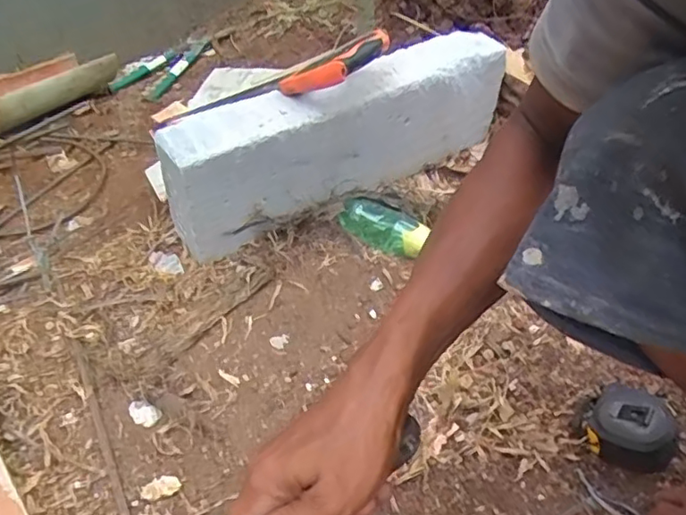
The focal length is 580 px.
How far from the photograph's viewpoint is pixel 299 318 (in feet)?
2.57

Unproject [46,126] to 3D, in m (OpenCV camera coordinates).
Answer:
(-0.534, -0.236, 1.053)

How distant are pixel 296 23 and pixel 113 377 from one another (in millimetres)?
1043

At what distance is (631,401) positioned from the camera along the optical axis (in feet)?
1.86

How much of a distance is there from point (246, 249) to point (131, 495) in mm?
368

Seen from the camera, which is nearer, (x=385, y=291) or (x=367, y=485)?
(x=367, y=485)

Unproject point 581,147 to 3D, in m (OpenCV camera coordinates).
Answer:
(0.108, -0.050, 0.264)

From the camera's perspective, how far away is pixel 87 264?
851mm

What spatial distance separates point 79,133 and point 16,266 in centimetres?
31.8

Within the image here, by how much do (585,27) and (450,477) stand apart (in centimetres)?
43.2

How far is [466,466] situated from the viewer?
578 millimetres

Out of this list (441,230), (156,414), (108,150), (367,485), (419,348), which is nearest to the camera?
(367,485)

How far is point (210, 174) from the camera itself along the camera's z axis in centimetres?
74.8

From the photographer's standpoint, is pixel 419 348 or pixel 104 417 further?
pixel 104 417

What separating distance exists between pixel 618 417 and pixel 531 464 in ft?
0.31

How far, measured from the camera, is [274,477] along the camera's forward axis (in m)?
0.30

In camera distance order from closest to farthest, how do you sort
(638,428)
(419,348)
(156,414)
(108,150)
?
(419,348), (638,428), (156,414), (108,150)

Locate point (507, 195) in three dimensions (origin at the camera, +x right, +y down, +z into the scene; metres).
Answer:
(0.105, -0.040, 0.372)

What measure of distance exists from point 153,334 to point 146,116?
1.846 ft

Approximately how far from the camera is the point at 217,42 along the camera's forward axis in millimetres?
1336

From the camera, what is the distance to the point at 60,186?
0.98 metres

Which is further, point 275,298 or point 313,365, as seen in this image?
point 275,298

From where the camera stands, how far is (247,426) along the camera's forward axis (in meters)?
0.65
